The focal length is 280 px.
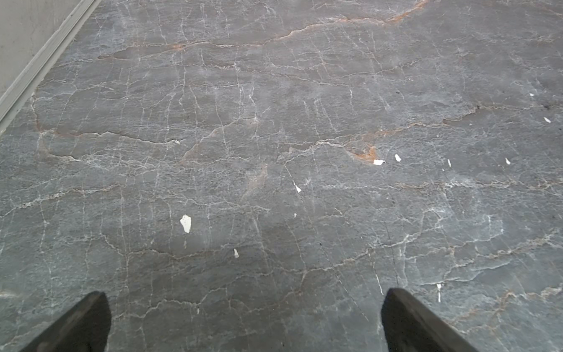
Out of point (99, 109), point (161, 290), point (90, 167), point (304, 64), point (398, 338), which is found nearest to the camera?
point (398, 338)

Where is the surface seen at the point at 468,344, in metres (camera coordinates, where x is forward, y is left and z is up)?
(0.074, -0.042, -0.036)

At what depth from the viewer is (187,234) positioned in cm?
16.0

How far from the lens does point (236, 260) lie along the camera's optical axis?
157 mm

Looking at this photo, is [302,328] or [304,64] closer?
[302,328]

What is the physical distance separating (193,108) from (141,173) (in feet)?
0.20

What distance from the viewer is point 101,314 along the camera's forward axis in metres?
0.09

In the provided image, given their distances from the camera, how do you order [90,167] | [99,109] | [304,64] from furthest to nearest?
[304,64], [99,109], [90,167]

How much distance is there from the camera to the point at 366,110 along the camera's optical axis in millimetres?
219

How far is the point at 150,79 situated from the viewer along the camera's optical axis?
21.4 cm

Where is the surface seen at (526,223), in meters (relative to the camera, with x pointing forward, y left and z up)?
(0.187, -0.142, -0.025)

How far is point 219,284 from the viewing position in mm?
150

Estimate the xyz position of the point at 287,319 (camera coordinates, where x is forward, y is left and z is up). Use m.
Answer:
(0.147, -0.002, -0.066)

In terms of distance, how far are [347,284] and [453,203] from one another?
8.5cm

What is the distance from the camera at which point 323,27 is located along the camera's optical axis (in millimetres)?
266

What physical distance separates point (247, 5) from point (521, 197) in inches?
10.43

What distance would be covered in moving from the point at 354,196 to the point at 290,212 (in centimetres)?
4.2

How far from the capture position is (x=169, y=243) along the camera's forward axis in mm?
157

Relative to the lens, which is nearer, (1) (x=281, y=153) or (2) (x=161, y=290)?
(2) (x=161, y=290)

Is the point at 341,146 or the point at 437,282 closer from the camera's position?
the point at 437,282

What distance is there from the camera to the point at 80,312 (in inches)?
3.07
